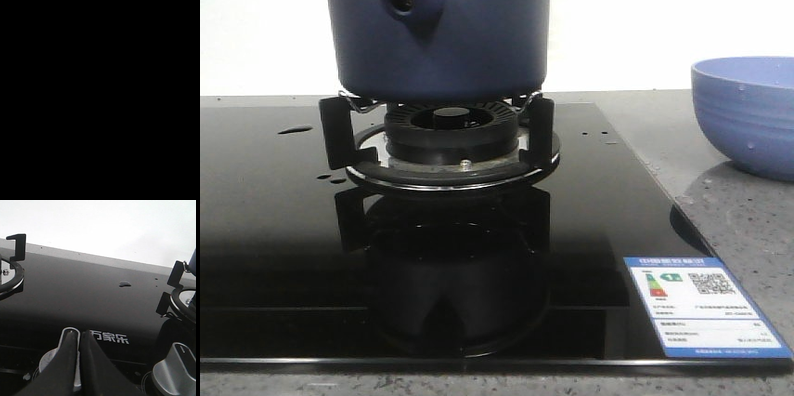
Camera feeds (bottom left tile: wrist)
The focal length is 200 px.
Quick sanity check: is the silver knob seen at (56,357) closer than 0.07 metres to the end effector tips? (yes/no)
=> Yes.
